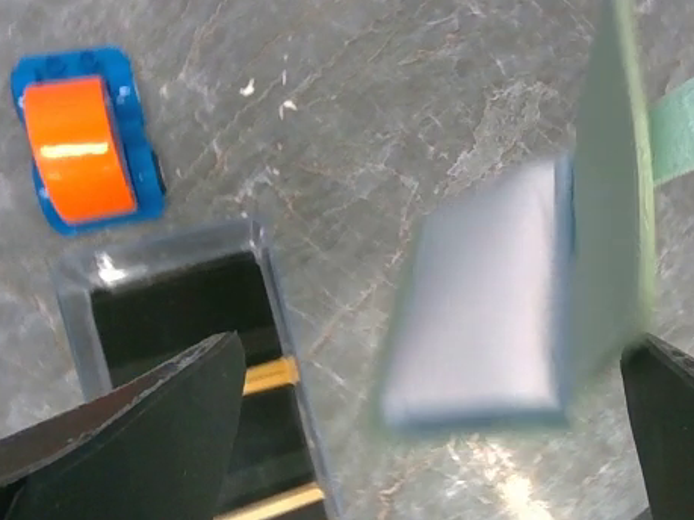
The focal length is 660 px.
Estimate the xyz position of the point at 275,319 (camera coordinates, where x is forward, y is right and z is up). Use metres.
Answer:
(0.371, -0.038, -0.033)

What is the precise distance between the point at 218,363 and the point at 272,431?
0.768 feet

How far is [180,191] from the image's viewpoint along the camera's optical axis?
0.381 m

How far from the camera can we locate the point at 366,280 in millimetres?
388

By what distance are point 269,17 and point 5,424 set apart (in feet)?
0.867

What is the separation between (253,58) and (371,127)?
8.0 centimetres

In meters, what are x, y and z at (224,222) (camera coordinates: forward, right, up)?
(0.381, -0.067, 0.021)

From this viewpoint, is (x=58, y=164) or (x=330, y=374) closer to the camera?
(x=58, y=164)

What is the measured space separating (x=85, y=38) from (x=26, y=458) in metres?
0.351

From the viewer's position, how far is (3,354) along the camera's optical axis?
353mm

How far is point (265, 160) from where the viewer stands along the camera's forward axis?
1.281ft

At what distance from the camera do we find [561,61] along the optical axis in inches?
17.11

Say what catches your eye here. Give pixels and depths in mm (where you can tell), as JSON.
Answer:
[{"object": "clear tray", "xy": [251, 256]}, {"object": "orange-and-blue toy car", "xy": [85, 150], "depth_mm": 303}]

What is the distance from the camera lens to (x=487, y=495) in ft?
1.238

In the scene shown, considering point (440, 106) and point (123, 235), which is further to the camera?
point (440, 106)

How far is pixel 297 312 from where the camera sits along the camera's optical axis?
1.244 feet

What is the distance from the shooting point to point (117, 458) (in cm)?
9.4

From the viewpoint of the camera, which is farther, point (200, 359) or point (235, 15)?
point (235, 15)
